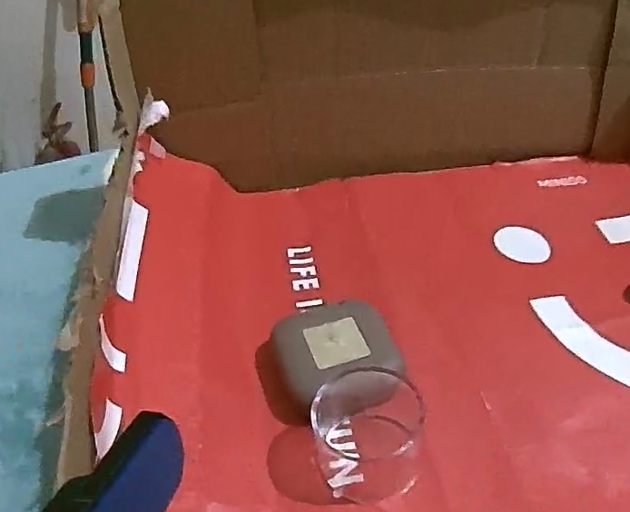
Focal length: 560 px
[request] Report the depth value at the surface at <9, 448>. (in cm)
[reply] The camera is 21.5 cm from the surface at <9, 448>.
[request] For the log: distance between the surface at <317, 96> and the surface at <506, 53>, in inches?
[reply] Estimated: 4.4 in.
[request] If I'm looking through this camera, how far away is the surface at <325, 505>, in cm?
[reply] The depth is 19.0 cm.
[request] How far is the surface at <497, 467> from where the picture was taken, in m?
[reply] Around 0.193 m.
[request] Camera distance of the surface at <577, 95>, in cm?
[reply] 31.8 cm from the camera.
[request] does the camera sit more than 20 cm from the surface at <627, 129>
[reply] yes
